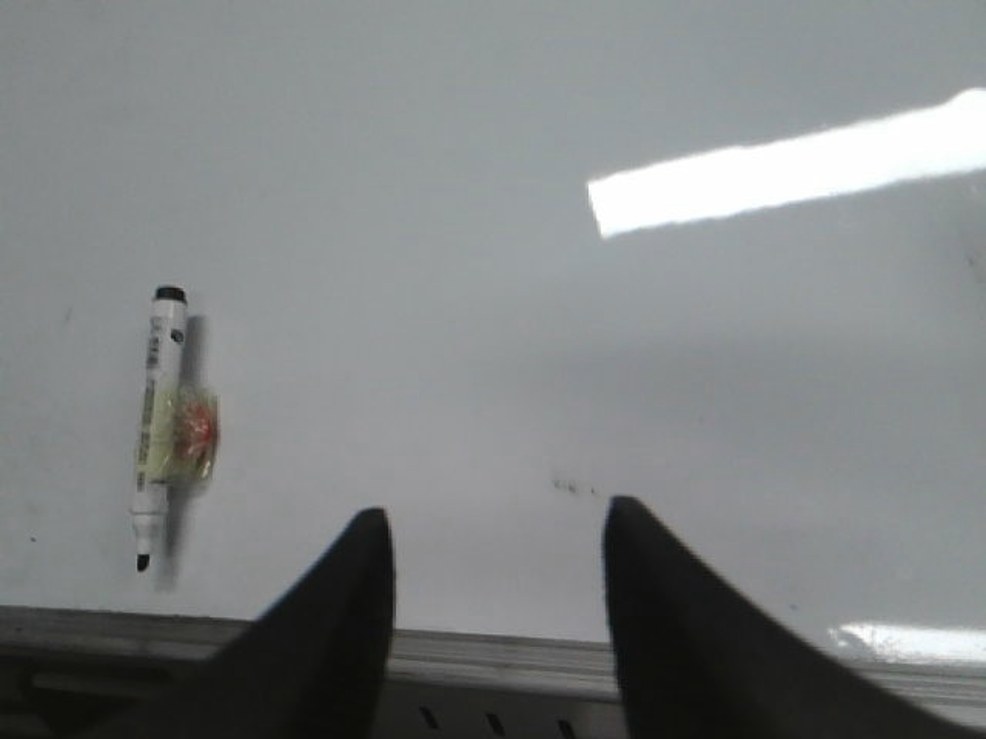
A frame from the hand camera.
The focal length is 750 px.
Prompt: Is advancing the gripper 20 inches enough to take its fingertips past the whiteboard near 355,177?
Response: yes

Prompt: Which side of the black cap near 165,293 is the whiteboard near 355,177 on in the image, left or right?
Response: right

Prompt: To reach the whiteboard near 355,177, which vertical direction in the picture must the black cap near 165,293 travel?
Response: up

